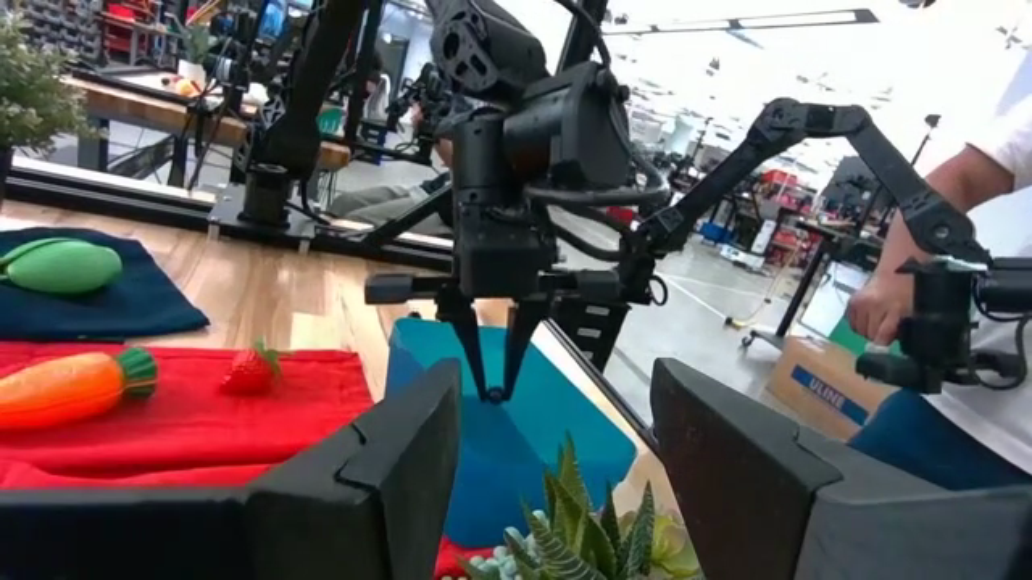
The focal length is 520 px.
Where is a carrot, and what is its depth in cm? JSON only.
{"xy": [66, 389], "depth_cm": 30.2}
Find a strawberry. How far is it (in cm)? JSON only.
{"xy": [252, 376], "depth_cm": 38.9}
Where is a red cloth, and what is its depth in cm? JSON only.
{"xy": [195, 435], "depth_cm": 32.7}
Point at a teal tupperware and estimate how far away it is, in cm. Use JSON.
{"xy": [513, 432], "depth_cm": 45.2}
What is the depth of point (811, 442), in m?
0.070
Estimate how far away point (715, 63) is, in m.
4.094
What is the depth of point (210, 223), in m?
0.656
